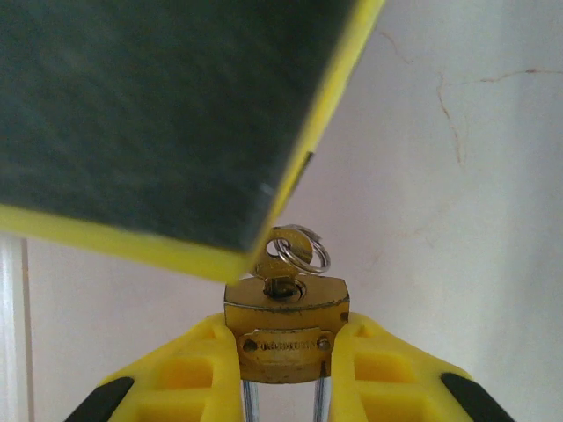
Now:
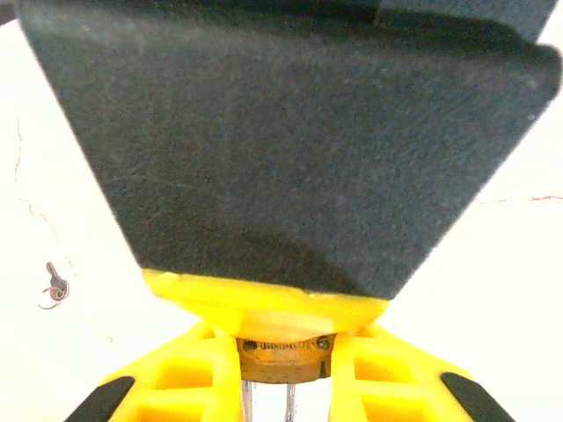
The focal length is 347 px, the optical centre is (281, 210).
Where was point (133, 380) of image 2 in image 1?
on the gripper
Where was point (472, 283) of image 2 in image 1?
out of view
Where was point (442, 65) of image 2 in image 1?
out of view
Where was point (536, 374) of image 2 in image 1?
out of view
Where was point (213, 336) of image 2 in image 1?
moved
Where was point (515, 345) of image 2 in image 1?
out of view
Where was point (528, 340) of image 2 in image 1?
out of view
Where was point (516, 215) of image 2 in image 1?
out of view
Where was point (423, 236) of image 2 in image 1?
moved
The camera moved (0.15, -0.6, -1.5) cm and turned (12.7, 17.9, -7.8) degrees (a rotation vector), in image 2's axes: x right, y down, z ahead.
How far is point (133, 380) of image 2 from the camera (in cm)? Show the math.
Match in image 1: it moves with the camera, so can't triangulate
Estimated depth ≈ 6.3 cm
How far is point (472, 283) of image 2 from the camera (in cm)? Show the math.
Match in image 1: out of view, so can't triangulate
Estimated depth ≈ 16.9 cm
